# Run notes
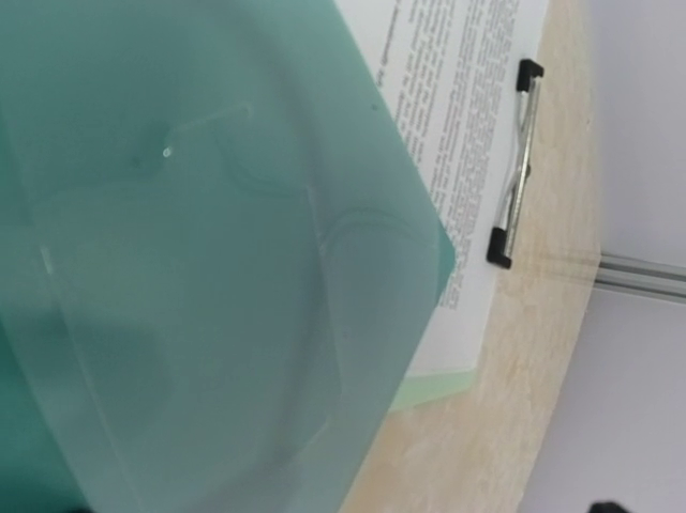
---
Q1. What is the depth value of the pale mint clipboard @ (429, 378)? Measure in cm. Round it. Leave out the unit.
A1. 21

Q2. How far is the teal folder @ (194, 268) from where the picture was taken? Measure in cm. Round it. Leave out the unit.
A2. 10

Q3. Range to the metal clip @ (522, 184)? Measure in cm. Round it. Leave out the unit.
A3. 25

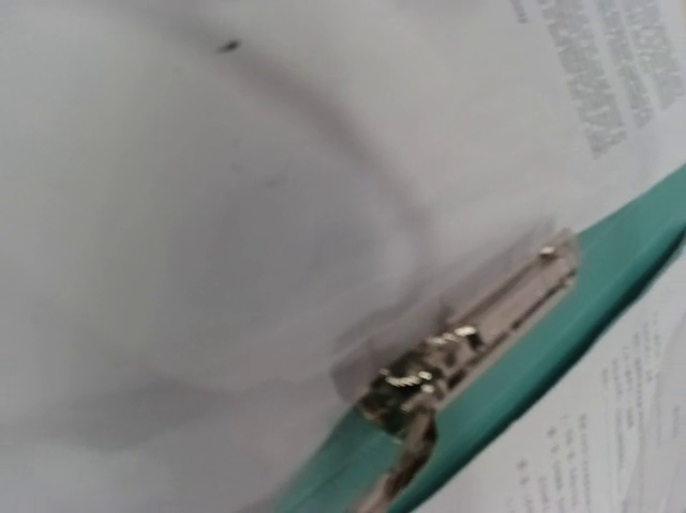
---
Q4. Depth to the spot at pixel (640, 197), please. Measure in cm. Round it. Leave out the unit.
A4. 20

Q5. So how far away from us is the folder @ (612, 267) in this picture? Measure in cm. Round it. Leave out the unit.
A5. 20

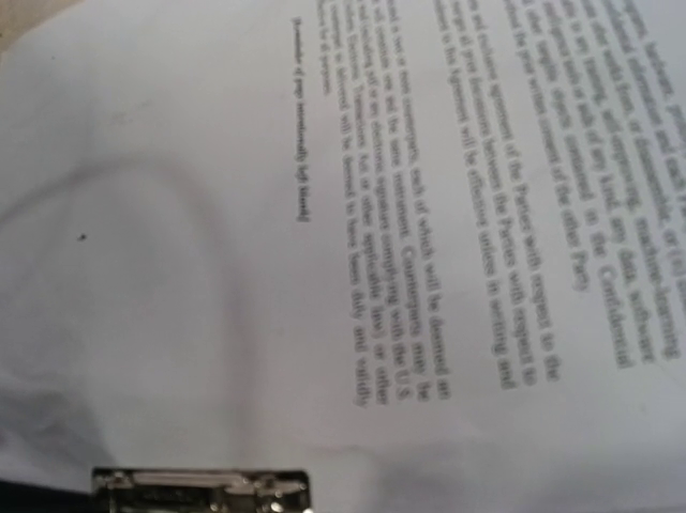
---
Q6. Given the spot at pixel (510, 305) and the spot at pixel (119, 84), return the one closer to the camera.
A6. spot at pixel (510, 305)

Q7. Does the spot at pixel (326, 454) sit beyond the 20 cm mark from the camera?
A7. Nope

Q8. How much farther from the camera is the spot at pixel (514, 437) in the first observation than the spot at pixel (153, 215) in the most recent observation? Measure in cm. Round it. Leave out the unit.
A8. 19

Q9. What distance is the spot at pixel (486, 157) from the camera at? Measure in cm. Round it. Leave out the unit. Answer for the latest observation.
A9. 12

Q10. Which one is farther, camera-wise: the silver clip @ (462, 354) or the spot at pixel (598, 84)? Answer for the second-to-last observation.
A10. spot at pixel (598, 84)

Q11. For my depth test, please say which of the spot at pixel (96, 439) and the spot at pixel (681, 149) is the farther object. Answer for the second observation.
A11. spot at pixel (681, 149)

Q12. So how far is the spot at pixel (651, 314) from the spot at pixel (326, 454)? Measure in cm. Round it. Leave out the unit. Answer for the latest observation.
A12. 7

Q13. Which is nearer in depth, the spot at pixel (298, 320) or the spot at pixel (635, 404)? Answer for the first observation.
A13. spot at pixel (298, 320)

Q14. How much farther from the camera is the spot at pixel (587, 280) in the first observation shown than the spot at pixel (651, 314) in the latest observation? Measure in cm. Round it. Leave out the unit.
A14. 40

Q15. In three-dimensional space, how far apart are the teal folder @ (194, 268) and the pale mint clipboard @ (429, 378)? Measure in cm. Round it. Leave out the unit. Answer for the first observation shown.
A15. 13

